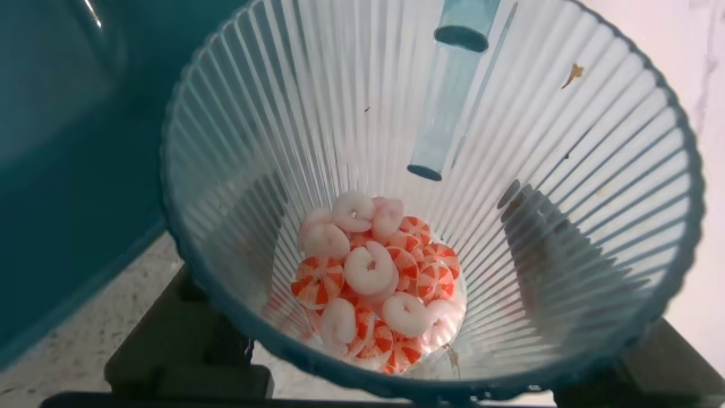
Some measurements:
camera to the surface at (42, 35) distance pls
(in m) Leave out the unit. 0.145
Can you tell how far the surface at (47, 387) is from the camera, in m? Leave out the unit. 0.161
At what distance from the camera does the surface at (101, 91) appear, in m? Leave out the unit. 0.162
